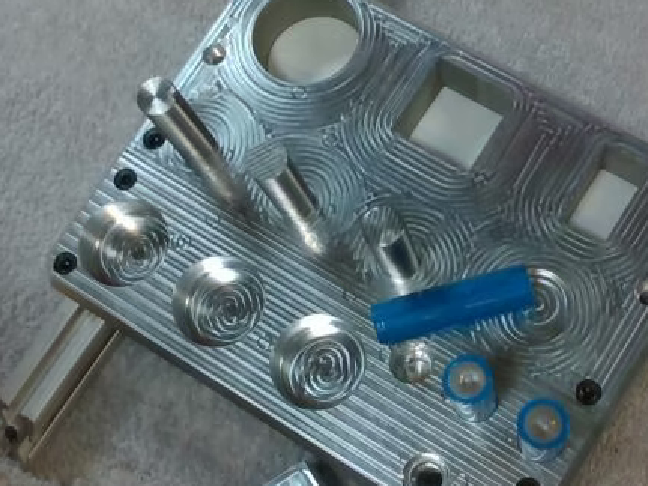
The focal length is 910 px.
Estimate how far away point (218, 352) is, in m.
0.388
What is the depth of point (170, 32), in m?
0.493
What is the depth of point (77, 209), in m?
0.474
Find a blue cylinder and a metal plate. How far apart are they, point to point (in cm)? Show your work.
Blue cylinder: pixel (459, 304), depth: about 36.1 cm
Metal plate: pixel (493, 214), depth: about 38.7 cm
Gap in the image plane: about 4.2 cm
Depth gap = 38.7 - 36.1 = 2.6 cm
Total distance = sqrt(gap in the image plane^2 + depth gap^2) = sqrt(4.2^2 + 2.6^2) = 4.9 cm
